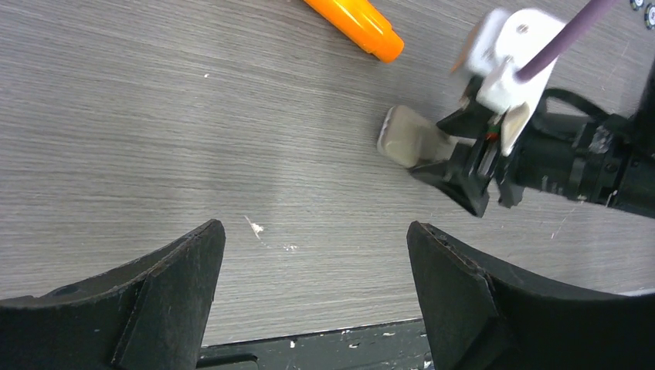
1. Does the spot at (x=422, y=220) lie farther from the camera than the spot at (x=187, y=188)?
yes
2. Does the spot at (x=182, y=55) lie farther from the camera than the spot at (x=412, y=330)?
no
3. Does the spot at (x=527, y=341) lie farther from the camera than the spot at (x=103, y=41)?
no
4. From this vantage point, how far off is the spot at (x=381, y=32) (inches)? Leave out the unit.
11.1
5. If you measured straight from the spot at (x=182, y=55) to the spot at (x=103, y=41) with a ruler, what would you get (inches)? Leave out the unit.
2.0
